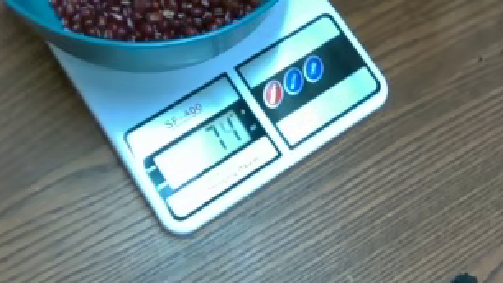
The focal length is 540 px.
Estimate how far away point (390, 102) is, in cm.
32.1
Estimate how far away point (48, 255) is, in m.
0.285
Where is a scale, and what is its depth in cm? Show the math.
Position in the image: (212, 124)
Edge pixels: (114, 146), (333, 6)
Span in the image = √((333 − 114)² + (146 − 6)²) = 260 px
Physical span ≈ 15.2 cm
Depth = focal length × physical span ÷ span in the image = 540 × 15.2 ÷ 260 = 31.6 cm
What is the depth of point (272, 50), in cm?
30.6
